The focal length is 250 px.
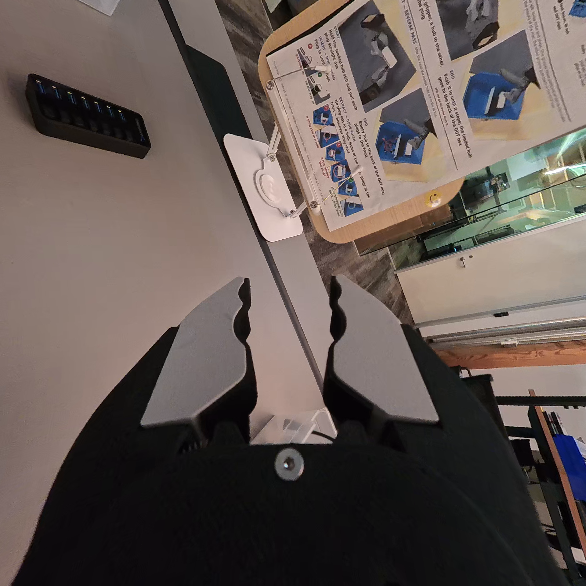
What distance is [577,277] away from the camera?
2.900 meters

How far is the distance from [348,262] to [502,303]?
246.1cm

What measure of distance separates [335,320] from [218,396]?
5.6 centimetres

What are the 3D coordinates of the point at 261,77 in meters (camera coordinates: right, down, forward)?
(-0.050, -0.346, 0.394)

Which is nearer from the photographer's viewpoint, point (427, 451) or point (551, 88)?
point (427, 451)

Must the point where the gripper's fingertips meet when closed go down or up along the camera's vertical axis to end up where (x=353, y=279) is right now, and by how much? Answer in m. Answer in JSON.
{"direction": "up", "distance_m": 0.140}

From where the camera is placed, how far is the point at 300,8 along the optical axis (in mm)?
2724

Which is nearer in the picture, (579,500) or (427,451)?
(427,451)

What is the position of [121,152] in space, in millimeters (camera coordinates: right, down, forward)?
(-220, -181, 316)

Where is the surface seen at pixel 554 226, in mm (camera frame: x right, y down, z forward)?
(2993, -767, 2815)

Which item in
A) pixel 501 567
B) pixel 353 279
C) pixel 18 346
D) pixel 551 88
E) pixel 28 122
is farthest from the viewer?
pixel 353 279

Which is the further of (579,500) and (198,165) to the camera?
(579,500)

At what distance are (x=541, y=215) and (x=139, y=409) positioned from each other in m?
5.338

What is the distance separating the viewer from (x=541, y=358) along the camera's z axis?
219.9cm

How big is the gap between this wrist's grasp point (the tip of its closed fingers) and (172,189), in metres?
0.319

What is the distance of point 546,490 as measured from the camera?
155.3cm

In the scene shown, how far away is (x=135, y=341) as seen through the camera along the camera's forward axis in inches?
11.13

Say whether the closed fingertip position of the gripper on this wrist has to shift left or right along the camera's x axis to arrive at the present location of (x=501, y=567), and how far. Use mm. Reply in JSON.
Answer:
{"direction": "right", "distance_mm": 33}

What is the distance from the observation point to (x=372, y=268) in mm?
3160

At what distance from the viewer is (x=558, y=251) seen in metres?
2.906

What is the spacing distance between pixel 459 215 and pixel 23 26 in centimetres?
606.2

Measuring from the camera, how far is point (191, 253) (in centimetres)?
36.4

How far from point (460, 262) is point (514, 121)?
3750 millimetres

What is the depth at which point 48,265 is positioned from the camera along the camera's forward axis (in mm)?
240

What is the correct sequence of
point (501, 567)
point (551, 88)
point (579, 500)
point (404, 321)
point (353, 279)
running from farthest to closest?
1. point (404, 321)
2. point (353, 279)
3. point (579, 500)
4. point (551, 88)
5. point (501, 567)

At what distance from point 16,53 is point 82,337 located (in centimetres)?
30.8

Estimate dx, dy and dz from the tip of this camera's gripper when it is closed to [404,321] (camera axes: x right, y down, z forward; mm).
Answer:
(1658, 430, 3497)
